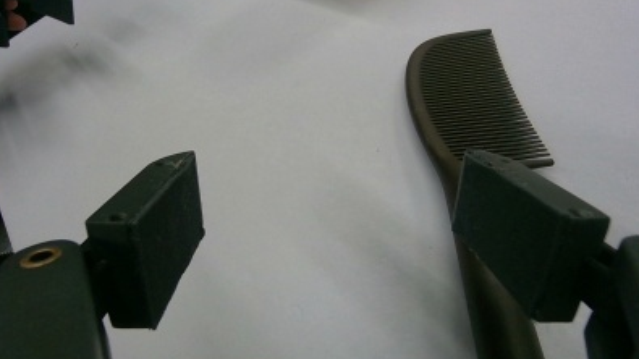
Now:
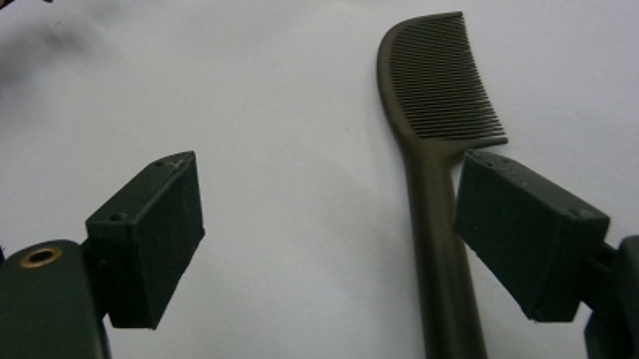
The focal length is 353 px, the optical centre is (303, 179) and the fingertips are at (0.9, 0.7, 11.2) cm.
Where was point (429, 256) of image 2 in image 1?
[478, 279]
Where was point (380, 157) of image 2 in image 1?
[415, 179]
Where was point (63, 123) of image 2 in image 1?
[83, 144]
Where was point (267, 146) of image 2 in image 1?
[293, 166]
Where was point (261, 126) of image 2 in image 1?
[285, 146]
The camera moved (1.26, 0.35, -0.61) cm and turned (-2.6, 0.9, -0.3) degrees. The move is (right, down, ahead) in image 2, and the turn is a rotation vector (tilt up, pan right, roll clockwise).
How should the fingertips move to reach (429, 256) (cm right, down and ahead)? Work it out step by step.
In image 1: (478, 279)
Lens distortion: small
With the camera's turn undone = (478, 279) rotated by (2.6, -0.9, 0.3) degrees = (469, 262)
Disparity in x = 469 - 429 = 40 px
Pixels from centre = 469 - 303 = 166 px
Depth = (focal length · move right - pixels from centre · move ahead) / disparity = (353 · 1.26 - 166 · (-0.61)) / 40 = (444.78 - (-101.26)) / 40 = 546.04 / 40 = 13.7 cm
Right of the camera = (x - centre x) · depth / focal length = (429 - 303) · 13.7 / 353 = 4.9 cm
Down from the camera = (y - centre y) · depth / focal length = (256 - 179) · 13.7 / 353 = 3.0 cm
Offset = (right, down, depth) - fingertips = (4.9, 3.0, 13.7) - (0.9, 0.7, 11.2) = (4.0, 2.3, 2.5) cm
Between the fingers? no
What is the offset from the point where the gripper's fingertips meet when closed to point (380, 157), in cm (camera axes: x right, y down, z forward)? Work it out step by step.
In image 1: (415, 179)
Lens distortion: small
With the camera's turn undone = (415, 179) rotated by (2.6, -0.9, 0.3) degrees = (409, 164)
Disparity in x = 409 - 380 = 29 px
Pixels from centre = 409 - 303 = 106 px
Depth = (focal length · move right - pixels from centre · move ahead) / disparity = (353 · 1.26 - 106 · (-0.61)) / 29 = (444.78 - (-64.66)) / 29 = 509.44 / 29 = 17.6 cm
Right of the camera = (x - centre x) · depth / focal length = (380 - 303) · 17.6 / 353 = 3.8 cm
Down from the camera = (y - centre y) · depth / focal length = (157 - 179) · 17.6 / 353 = -1.1 cm
Offset = (right, down, depth) - fingertips = (3.8, -1.1, 17.6) - (0.9, 0.7, 11.2) = (2.9, -1.8, 6.4) cm
Between the fingers? no
